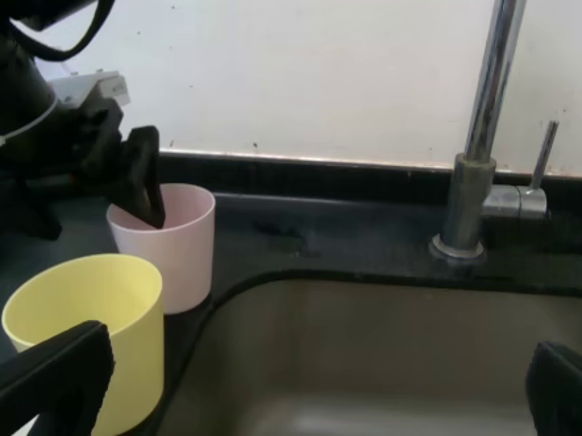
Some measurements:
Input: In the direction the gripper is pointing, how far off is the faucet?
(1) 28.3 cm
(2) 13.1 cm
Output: 1
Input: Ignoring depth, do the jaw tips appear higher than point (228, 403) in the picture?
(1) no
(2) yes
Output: 2
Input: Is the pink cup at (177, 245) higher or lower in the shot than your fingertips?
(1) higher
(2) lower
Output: 1
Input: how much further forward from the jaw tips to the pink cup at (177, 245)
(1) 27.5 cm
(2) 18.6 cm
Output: 2
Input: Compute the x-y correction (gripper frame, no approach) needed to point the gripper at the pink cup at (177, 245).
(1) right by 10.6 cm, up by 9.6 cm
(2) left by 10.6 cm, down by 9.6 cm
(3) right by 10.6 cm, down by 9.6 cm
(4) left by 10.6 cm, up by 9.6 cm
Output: 2
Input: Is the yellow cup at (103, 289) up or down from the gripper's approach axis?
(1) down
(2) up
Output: 1
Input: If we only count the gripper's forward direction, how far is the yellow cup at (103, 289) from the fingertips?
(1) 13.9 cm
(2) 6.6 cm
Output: 1
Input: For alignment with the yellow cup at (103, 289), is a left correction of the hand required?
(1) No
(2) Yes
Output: 2
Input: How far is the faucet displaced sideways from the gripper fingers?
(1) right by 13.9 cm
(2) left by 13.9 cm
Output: 1
